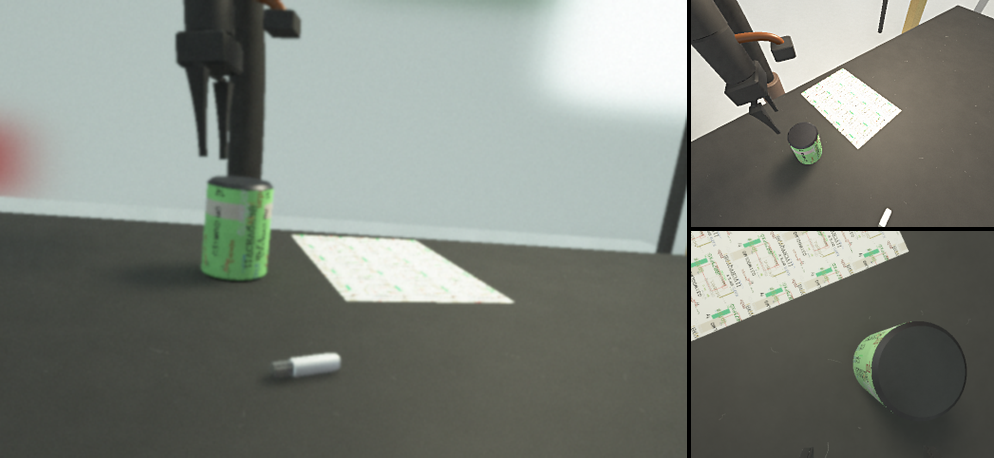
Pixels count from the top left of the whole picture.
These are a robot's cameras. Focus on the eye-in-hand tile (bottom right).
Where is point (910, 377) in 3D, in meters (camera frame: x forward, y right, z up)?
(0.171, 0.049, -0.024)

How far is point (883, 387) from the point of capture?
0.169 m

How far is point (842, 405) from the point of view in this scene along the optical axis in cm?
27.6

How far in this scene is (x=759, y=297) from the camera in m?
0.271

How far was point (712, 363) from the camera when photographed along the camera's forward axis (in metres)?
0.265

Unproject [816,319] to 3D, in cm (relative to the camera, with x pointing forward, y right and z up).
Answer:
(27.6, -3.0, 2.9)

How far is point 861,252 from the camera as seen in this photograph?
0.928 ft

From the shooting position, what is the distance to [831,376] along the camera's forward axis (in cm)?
27.5

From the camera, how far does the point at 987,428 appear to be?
0.290 metres

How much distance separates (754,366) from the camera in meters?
0.269

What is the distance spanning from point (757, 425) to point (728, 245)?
0.206 meters

